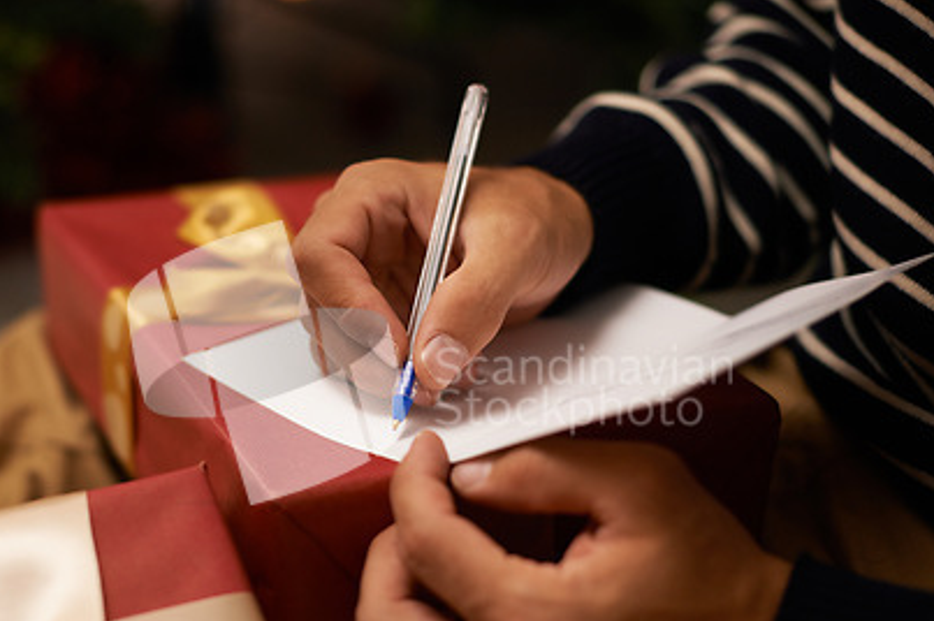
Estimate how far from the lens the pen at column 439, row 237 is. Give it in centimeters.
51.6 cm.

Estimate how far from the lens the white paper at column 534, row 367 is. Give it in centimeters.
53.5 cm.

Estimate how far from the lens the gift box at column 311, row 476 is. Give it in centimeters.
47.5 cm.

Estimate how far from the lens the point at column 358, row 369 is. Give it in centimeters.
50.2 cm.

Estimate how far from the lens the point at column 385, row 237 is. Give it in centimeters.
53.0 cm.

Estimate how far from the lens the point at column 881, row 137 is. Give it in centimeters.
56.1 cm.

